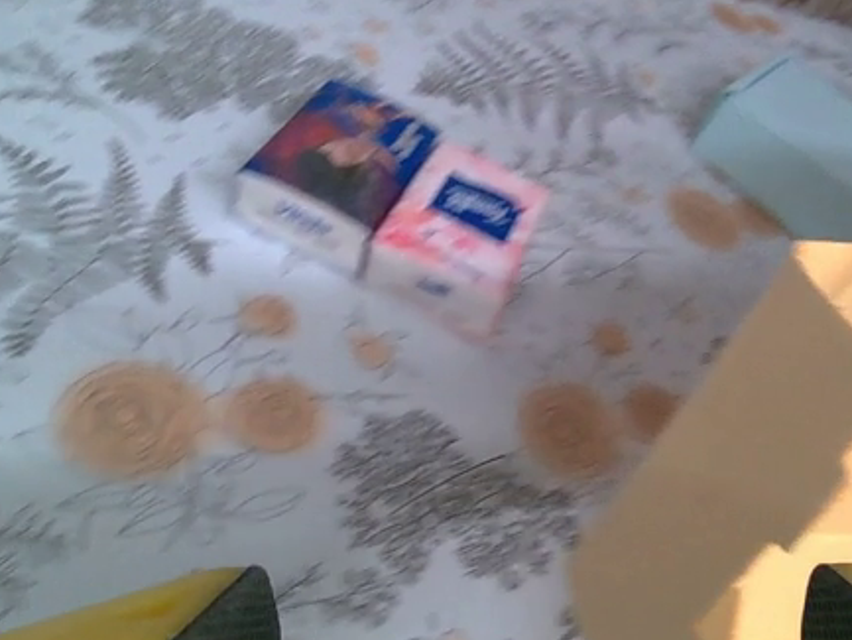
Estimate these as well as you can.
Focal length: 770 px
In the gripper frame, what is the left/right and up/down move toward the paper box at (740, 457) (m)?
Go 0.042 m right and 0.024 m down.
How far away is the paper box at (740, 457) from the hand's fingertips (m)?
0.079 m, roughly.
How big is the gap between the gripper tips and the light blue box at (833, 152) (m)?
It measures 0.392 m.
